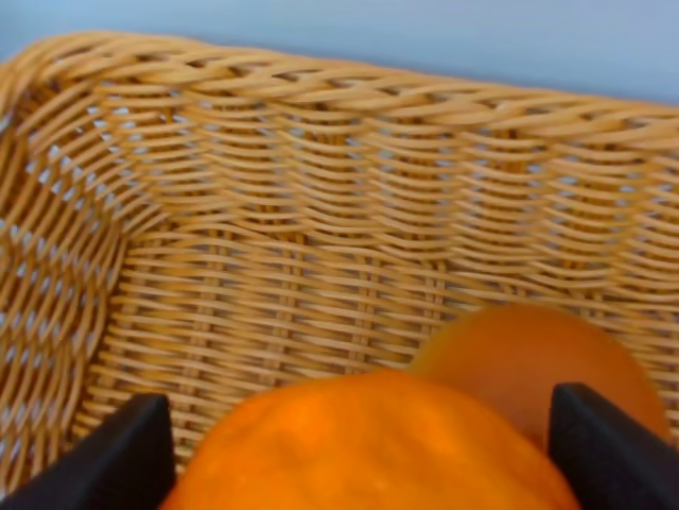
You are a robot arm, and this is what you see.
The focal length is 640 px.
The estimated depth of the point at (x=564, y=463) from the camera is 0.120 m.
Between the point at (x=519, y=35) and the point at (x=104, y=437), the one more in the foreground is the point at (x=104, y=437).
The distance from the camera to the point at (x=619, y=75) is 0.241 m.
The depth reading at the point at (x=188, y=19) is 0.260 m.
